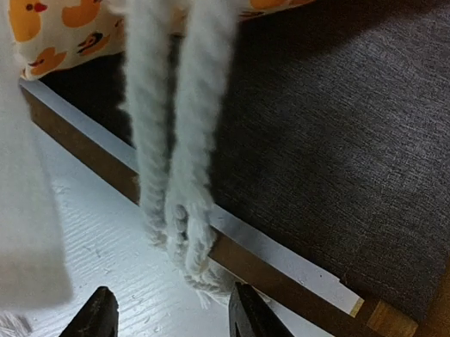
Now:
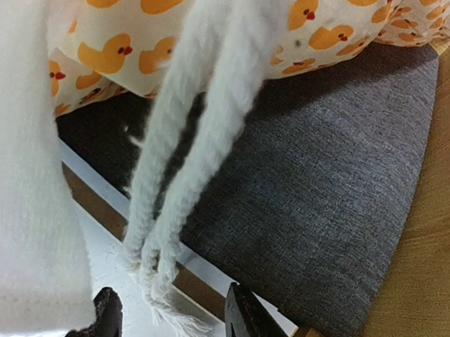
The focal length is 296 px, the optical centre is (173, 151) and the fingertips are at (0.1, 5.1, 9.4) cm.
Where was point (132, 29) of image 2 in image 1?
out of view
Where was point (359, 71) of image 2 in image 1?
[397, 3]
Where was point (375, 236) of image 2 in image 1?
[443, 184]
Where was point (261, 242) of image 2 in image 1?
[314, 198]
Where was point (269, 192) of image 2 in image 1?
[318, 138]
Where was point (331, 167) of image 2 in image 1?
[384, 106]
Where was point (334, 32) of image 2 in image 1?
out of view
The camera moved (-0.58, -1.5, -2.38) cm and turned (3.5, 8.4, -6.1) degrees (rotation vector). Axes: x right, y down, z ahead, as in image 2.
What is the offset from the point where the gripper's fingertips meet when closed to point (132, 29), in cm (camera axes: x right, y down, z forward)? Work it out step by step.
Same point in image 1: out of view, so can't triangulate
Depth ≈ 7.7 cm
Right of the camera ≈ -1.1 cm
Down from the camera ≈ -3.4 cm
From the fingertips = (right, down, depth) − fingertips = (-1.1, -3.4, 7.7) − (0.1, 5.1, 9.4) = (-1.2, -8.5, -1.7) cm
Between the fingers? no
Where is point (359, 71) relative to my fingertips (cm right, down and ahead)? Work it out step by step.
Same point in image 1: (397, 3)
Lens distortion: too large to triangulate
Depth ≈ 20.7 cm
Right of the camera ≈ 15.5 cm
Down from the camera ≈ -6.6 cm
From the fingertips = (right, down, depth) − fingertips = (15.5, -6.6, 20.7) − (0.1, 5.1, 9.4) = (15.4, -11.7, 11.3) cm
Between the fingers? no
